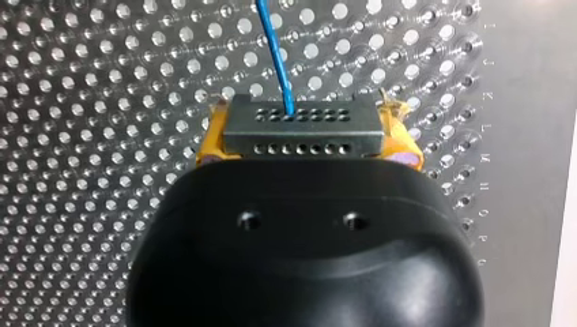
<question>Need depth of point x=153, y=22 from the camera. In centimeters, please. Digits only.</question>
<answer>27.1</answer>
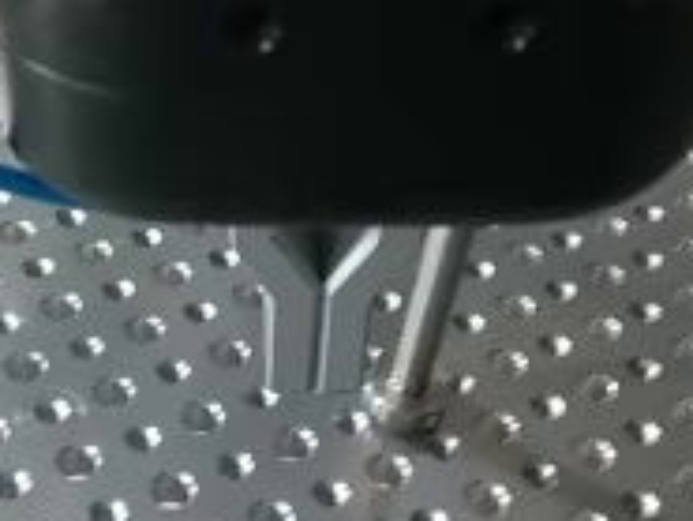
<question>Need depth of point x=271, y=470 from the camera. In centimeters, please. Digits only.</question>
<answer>22.8</answer>
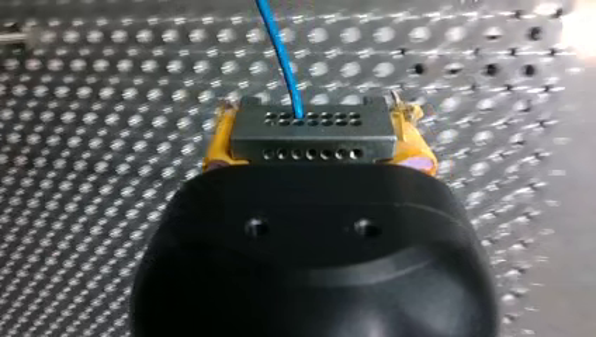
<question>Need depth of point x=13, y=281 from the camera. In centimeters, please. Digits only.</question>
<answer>42.2</answer>
